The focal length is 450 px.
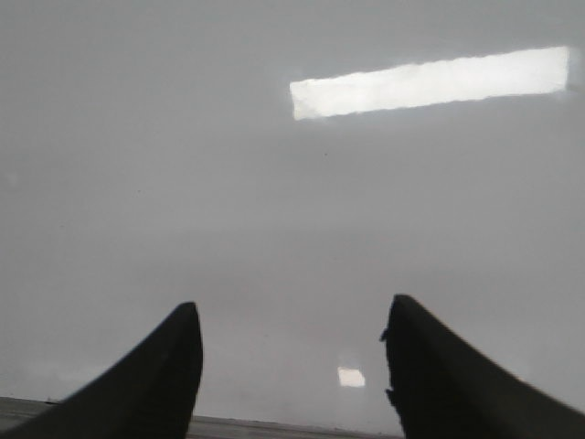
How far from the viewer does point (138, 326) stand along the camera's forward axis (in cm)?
27.6

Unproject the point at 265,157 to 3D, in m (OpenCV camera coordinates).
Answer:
(-0.019, -0.032, 0.275)

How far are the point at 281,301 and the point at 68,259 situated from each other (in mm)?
140

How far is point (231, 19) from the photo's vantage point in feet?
0.94

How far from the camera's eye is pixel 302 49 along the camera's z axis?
278mm

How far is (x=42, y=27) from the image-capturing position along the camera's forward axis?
30.9cm

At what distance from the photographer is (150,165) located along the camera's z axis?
28.6 centimetres

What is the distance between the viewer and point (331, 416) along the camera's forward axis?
0.825 feet

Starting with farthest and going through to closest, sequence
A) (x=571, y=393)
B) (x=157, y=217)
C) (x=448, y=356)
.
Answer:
(x=157, y=217) > (x=571, y=393) > (x=448, y=356)

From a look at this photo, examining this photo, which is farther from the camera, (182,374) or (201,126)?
(201,126)

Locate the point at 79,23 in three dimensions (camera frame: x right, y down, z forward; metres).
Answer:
(-0.146, -0.126, 0.305)

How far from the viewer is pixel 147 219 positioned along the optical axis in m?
0.28

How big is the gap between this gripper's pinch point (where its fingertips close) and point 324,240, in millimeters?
149

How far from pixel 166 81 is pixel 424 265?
197 millimetres

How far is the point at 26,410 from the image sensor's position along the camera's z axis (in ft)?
0.88

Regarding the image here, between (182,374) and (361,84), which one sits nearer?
(182,374)

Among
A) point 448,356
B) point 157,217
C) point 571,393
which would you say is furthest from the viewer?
point 157,217

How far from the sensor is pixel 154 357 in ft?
0.28

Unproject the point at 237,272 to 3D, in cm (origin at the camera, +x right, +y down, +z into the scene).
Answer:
(-3.6, 3.8, 27.1)

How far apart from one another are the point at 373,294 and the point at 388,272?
16mm

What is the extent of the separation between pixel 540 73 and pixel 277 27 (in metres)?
0.16

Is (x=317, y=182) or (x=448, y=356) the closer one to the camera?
(x=448, y=356)

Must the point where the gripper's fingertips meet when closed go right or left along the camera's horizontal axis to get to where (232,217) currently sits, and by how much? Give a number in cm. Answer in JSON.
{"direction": "left", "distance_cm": 4.0}

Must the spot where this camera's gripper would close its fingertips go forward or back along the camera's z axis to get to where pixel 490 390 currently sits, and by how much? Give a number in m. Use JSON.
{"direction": "back", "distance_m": 0.044}

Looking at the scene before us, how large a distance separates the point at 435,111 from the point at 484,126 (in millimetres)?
28

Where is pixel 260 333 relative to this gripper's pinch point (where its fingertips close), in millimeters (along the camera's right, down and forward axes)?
(-22, 41, 148)

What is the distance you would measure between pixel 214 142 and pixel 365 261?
11.8cm
